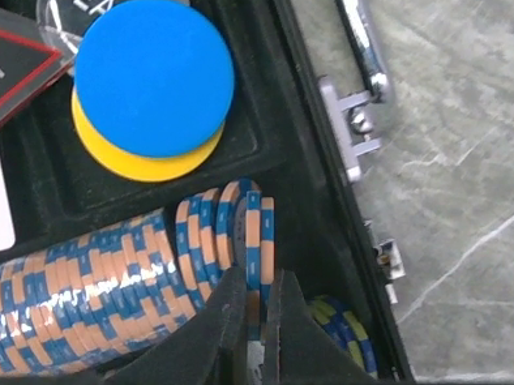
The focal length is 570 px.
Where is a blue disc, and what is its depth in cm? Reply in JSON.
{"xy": [151, 68], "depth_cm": 17.7}
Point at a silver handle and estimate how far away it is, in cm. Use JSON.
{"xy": [367, 51], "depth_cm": 20.1}
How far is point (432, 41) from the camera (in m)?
0.214
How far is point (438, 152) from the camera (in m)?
0.217
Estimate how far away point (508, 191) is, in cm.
22.1
